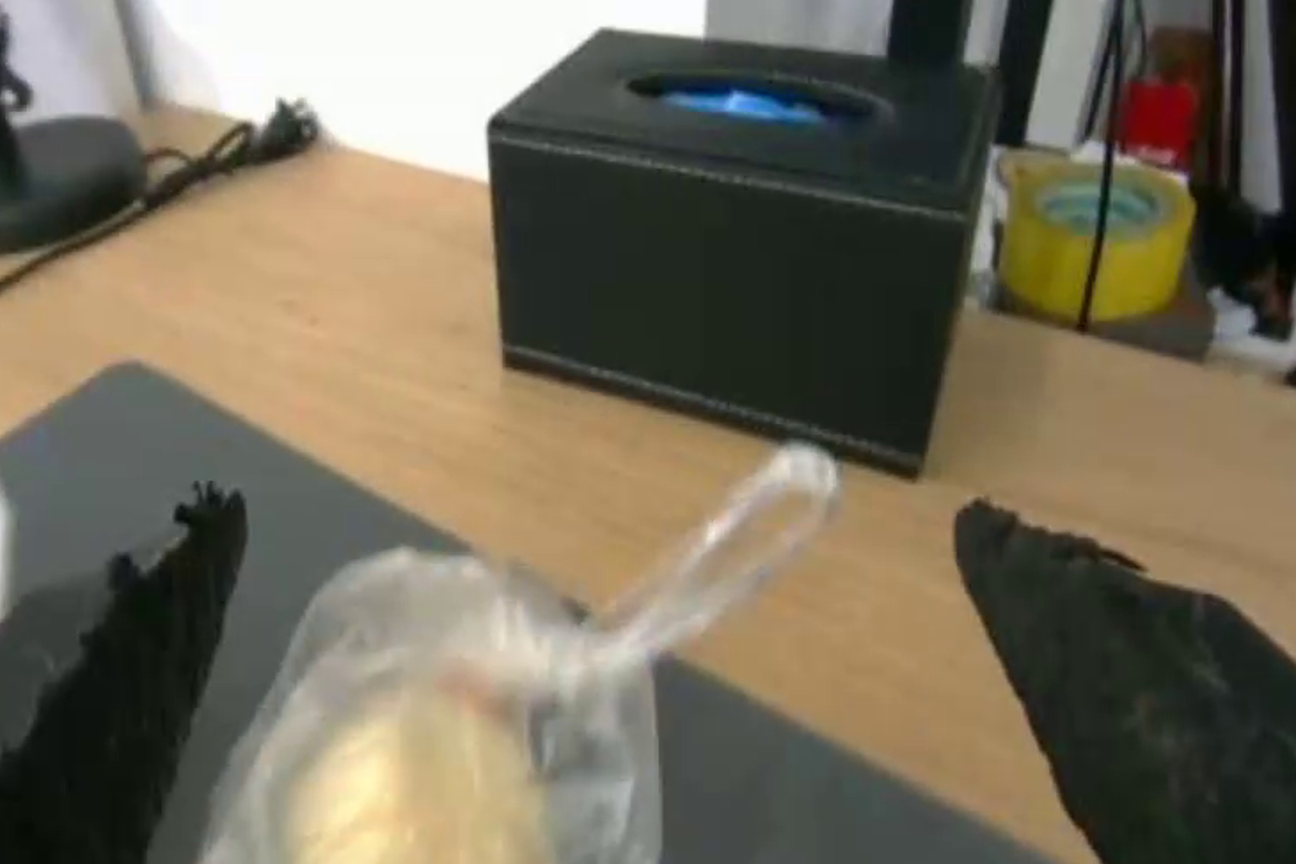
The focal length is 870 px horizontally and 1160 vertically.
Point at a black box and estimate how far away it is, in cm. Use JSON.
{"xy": [746, 272], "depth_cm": 34.9}
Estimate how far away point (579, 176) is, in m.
0.367
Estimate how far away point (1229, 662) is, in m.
0.083
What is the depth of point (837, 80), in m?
0.382
